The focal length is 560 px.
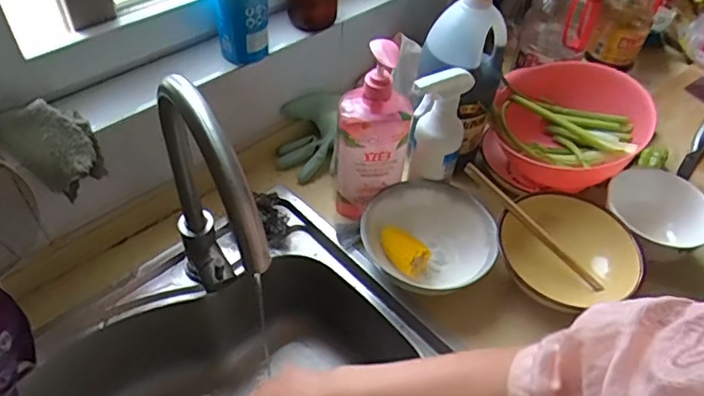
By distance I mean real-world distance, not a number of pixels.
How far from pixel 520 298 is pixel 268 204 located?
358mm

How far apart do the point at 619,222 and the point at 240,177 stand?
0.519 meters

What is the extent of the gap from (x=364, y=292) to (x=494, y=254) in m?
0.178

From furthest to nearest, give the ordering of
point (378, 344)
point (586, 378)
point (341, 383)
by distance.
point (378, 344) → point (341, 383) → point (586, 378)

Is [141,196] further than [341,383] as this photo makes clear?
Yes

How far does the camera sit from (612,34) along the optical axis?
975mm

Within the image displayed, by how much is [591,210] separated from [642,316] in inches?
16.49

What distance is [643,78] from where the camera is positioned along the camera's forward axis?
3.592ft

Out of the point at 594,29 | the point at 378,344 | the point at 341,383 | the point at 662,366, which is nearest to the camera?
the point at 662,366

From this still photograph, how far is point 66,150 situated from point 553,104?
68.7cm

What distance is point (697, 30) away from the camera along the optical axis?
1068mm

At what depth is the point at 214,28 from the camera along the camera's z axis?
2.304 feet

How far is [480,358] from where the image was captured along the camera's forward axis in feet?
1.379

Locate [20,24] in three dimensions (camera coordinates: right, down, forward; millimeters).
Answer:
(-380, -200, 638)

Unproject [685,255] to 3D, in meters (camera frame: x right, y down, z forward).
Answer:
(0.452, 0.078, 0.751)

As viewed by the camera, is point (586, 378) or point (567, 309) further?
point (567, 309)

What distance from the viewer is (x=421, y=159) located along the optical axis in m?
0.752

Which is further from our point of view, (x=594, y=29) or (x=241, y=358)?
(x=594, y=29)

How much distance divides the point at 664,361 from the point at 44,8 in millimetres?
698

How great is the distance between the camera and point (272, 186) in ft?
2.717

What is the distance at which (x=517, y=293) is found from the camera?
65.4 centimetres

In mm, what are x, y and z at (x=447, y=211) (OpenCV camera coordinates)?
(131, 19, 762)

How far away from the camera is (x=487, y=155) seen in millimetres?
833
